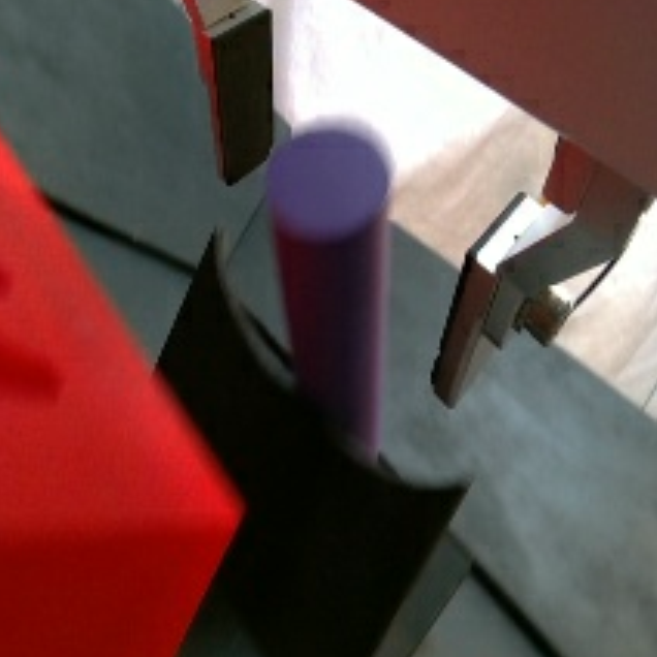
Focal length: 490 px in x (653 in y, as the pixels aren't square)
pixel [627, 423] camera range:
41 cm
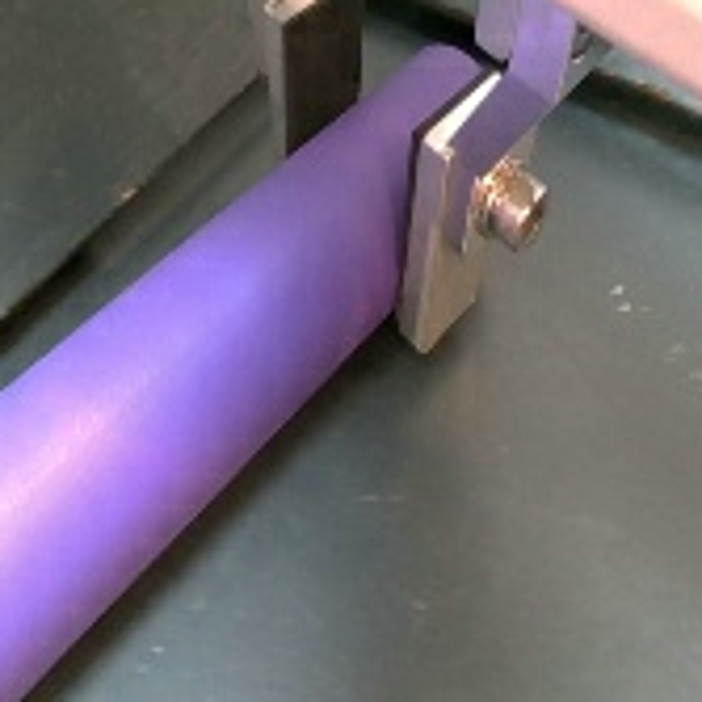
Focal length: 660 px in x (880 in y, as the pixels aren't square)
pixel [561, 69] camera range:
12 cm
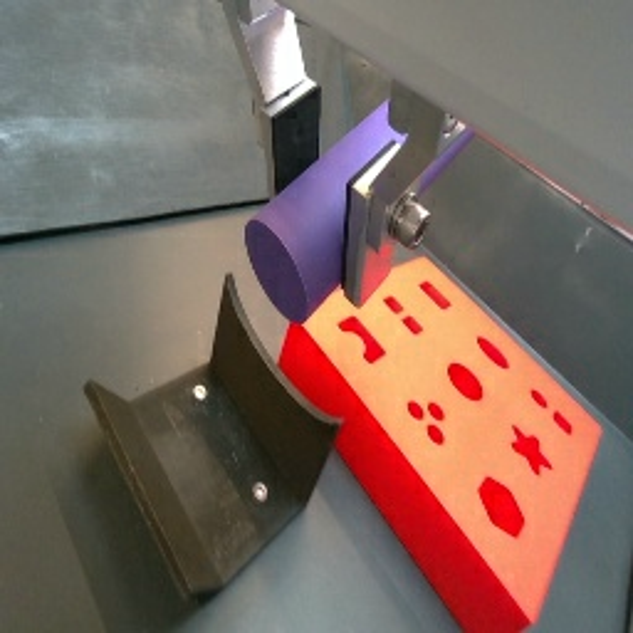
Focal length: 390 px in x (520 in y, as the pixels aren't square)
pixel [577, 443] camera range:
35 cm
